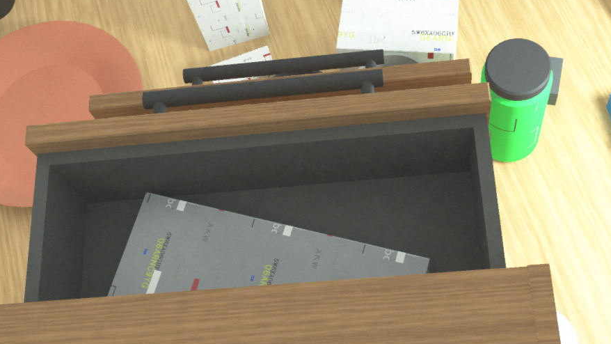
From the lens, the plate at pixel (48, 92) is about 1071 mm away.
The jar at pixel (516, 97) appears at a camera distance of 829 mm.
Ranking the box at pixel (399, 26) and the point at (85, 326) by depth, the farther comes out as the box at pixel (399, 26).
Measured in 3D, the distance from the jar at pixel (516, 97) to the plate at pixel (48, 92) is 554 mm.
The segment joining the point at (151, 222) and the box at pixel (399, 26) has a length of 489 mm.
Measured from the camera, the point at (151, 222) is 552 mm away.
